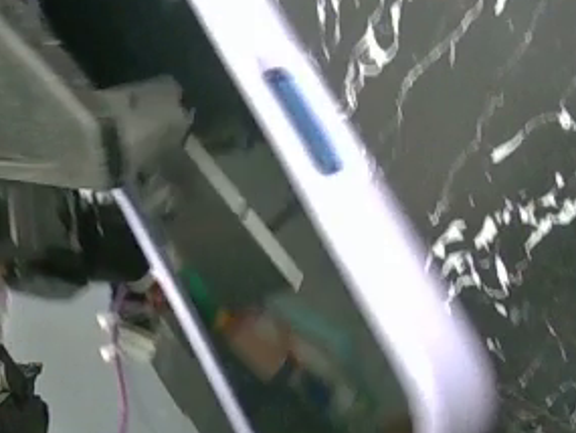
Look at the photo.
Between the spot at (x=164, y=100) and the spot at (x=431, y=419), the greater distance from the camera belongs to the spot at (x=164, y=100).
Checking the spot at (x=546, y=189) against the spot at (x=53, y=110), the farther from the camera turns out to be the spot at (x=546, y=189).
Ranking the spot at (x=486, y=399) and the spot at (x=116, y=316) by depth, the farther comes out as the spot at (x=116, y=316).
